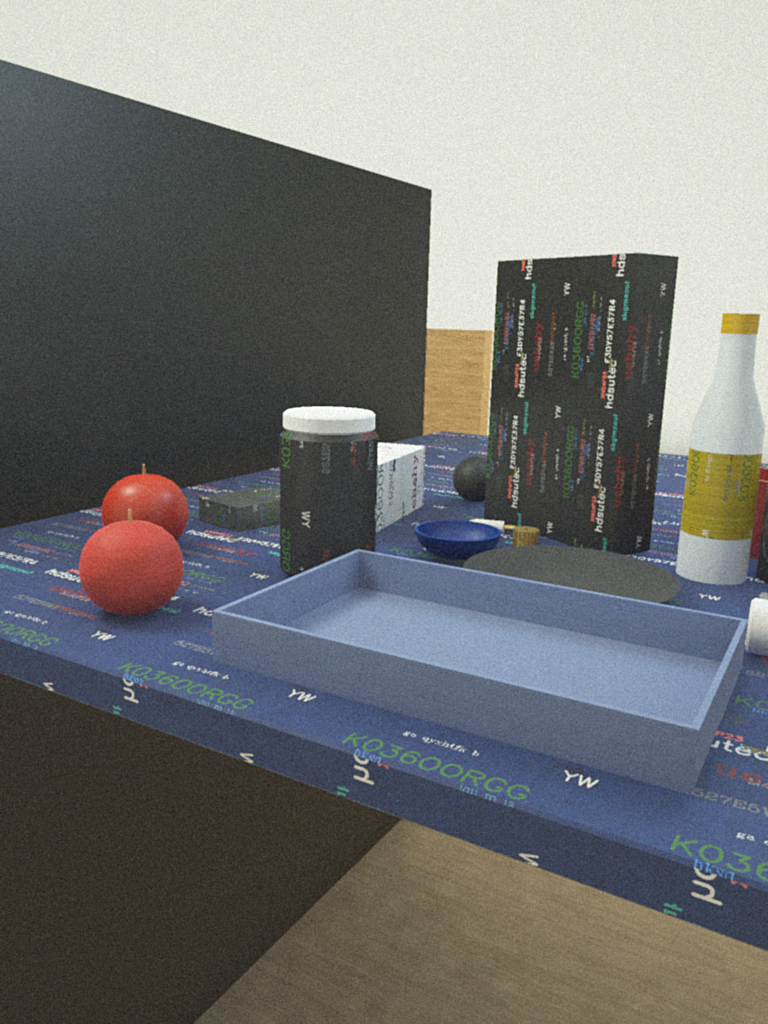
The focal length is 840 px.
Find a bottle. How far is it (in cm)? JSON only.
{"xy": [724, 463], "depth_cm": 71.6}
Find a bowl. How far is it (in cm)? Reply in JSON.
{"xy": [457, 532], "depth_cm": 84.2}
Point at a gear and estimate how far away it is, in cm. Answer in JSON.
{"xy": [525, 536], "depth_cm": 81.6}
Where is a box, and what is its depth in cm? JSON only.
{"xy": [241, 509], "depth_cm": 87.0}
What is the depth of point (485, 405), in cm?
389.5
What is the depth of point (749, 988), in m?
1.44
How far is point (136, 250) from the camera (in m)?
1.03
